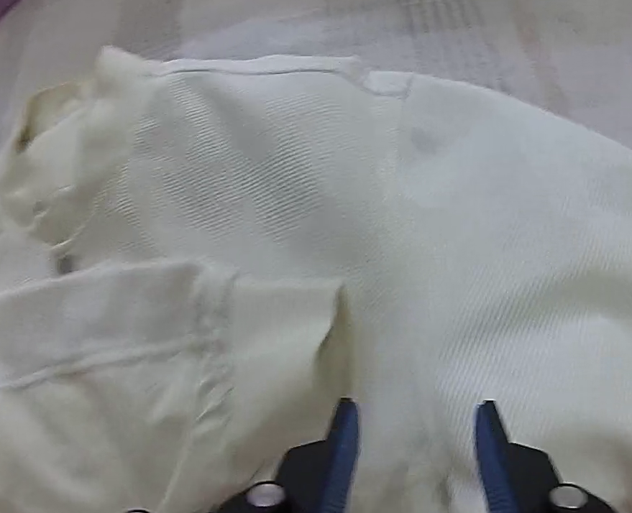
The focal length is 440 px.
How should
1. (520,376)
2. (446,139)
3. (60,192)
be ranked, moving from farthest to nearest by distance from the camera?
(60,192), (446,139), (520,376)

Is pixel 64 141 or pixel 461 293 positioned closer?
pixel 461 293

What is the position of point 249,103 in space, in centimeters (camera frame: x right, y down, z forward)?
(-4.3, -9.0, 25.1)

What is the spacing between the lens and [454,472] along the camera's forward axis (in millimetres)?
181

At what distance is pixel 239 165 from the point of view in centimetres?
24.8

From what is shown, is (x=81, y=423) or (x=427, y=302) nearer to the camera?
(x=427, y=302)

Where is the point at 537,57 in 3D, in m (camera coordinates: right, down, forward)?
(0.132, -0.132, 0.234)

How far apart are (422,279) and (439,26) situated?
173 mm

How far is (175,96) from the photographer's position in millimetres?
267

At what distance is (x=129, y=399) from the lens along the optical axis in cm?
24.4

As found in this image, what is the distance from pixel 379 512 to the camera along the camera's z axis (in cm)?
19.5

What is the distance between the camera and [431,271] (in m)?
0.206

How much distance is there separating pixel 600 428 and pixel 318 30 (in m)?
0.292

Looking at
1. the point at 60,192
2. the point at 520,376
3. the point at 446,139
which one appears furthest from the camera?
the point at 60,192

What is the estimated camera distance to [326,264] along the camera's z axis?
22.4cm

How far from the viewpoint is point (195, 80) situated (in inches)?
10.47

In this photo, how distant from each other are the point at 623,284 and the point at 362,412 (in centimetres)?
14.6

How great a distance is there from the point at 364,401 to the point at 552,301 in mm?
103

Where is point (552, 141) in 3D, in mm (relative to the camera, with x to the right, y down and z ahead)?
(126, -66, 210)

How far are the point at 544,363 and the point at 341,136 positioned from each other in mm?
156

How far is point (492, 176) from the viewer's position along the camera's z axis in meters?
0.213

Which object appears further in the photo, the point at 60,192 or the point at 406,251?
the point at 60,192

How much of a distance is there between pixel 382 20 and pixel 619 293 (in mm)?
225
